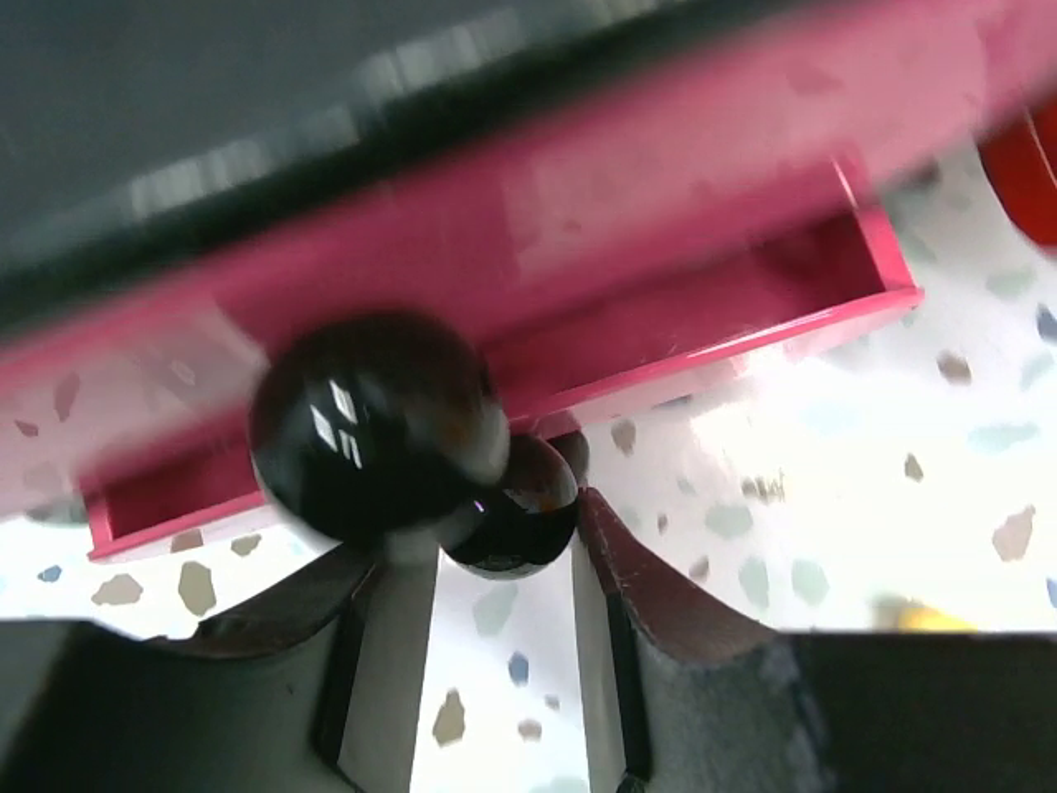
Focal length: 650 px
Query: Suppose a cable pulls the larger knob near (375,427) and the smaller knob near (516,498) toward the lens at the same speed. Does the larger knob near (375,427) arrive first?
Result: yes
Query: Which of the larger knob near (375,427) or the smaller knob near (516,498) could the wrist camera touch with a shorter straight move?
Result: the larger knob
